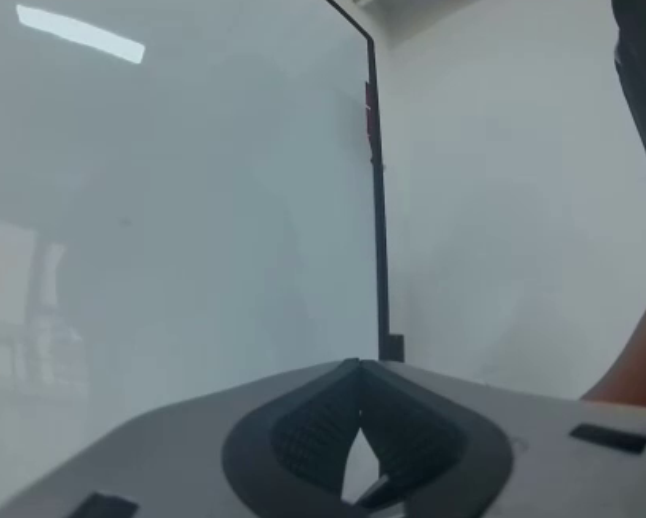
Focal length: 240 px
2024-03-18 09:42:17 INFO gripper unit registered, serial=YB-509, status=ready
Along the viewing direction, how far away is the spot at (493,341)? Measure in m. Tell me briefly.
The camera is 0.608m from the spot at (493,341).
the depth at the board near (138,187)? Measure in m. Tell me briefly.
Maybe 0.145m.
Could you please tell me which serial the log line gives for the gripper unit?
The log line gives the serial as YB-509.
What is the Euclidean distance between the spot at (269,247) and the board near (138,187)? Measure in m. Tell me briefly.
roughly 0.113m
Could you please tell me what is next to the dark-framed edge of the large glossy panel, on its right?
A plain pale wall is next to the panel's dark-framed edge.
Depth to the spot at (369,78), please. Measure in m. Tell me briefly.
I'd say 0.348m.
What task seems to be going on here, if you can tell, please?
Possibly working at a whiteboard, but it's unclear
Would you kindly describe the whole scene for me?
A large, glossy whiteboard-like panel with a dark frame fills much of the left side, with a bright light reflected near its top. A pale wall is to its right, and part of a person's arm seems to show at the right edge. The gripper's dark, ridged fingers meet at the bottom of the view.
